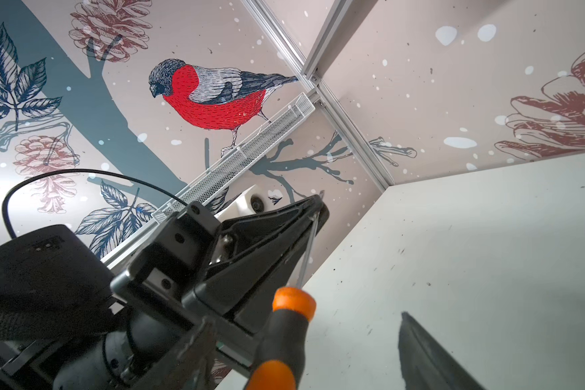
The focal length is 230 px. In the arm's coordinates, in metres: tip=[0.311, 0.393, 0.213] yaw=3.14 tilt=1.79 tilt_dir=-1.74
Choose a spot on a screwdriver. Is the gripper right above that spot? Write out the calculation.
Screwdriver: pixel (278, 364)
Spot straight below the gripper: (305, 325)
Offset right in the picture ≈ -0.006 m
Offset up in the picture ≈ -0.019 m
Picture right, in the arm's axes = (cos(yaw), sin(yaw)) = (cos(3.14), sin(3.14)) = (-1.000, 0.002)
Picture up, in the arm's axes = (-sin(yaw), cos(yaw)) = (-0.002, -1.000)
Move = offset right × picture right + offset up × picture up = -0.006 × (-1.000, 0.002) + (-0.019) × (-0.002, -1.000) = (0.006, 0.019) m
New position = tip + move = (0.311, 0.393) + (0.006, 0.019) = (0.317, 0.412) m
Distance to move = √(0.006² + 0.019²) = 0.01992 m
Lined up (within 0.02 m)? 0.01992 < 0.02, so yes
